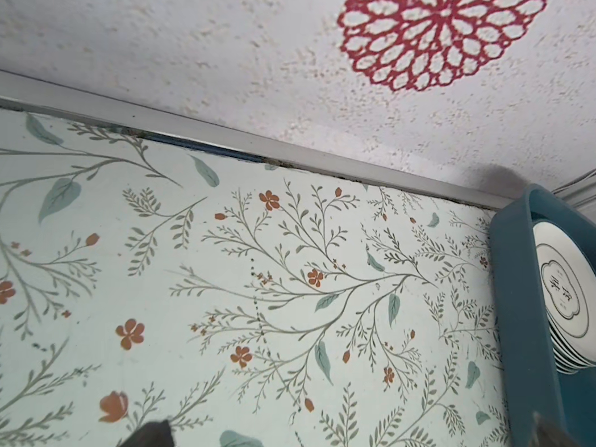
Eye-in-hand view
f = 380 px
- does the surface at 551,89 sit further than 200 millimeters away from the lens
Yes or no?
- yes
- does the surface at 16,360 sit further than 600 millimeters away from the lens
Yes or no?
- no
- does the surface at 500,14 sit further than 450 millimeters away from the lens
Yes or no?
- no
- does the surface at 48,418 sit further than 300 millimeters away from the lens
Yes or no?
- no
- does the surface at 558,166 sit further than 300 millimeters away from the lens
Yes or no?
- yes
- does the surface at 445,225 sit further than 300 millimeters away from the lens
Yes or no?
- yes
